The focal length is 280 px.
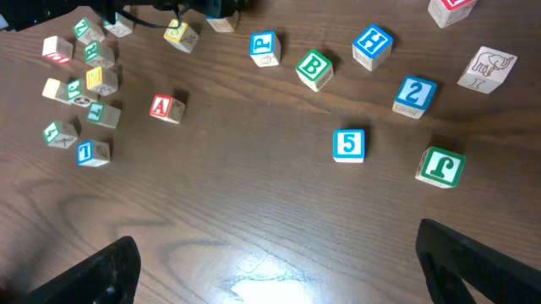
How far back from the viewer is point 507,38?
274 millimetres

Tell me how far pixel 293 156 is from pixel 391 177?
10.8cm

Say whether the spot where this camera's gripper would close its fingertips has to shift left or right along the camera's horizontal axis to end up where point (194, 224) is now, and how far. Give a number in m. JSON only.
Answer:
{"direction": "left", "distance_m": 0.092}

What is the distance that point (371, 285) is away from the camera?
0.273 meters

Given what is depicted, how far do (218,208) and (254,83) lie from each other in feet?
0.542

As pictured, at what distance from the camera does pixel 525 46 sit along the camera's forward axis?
0.881ft

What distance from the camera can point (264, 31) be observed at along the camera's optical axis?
1.080 ft

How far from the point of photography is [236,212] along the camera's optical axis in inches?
13.07

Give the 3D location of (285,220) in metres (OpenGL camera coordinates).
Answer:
(0.020, -0.080, -0.312)

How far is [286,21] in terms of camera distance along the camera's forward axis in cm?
35.7

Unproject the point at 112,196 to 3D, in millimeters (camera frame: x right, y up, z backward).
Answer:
(-227, -67, -396)

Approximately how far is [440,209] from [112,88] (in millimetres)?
463

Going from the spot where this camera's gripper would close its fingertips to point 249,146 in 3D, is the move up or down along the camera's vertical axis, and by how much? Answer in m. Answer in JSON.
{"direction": "up", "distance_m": 0.040}

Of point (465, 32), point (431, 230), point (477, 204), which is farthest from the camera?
point (465, 32)

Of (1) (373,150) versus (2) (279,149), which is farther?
(2) (279,149)

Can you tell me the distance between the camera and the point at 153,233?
14.31 inches

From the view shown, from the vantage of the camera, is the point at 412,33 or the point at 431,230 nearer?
the point at 431,230

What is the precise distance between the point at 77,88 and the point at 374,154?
0.434 m

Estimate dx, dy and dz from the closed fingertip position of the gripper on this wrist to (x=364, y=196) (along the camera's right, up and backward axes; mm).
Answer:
(103, -14, -195)

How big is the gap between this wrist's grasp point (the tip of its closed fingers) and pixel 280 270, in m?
0.231

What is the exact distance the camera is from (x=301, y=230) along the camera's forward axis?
11.97 inches

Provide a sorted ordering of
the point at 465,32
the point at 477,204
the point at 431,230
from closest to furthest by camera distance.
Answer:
the point at 431,230, the point at 477,204, the point at 465,32

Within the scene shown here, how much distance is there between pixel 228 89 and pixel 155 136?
12.6 centimetres

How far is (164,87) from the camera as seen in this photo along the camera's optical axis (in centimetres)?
40.1

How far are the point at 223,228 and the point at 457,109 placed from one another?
288mm

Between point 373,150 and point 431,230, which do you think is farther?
point 373,150

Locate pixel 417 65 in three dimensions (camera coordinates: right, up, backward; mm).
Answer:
(162, 92, -296)
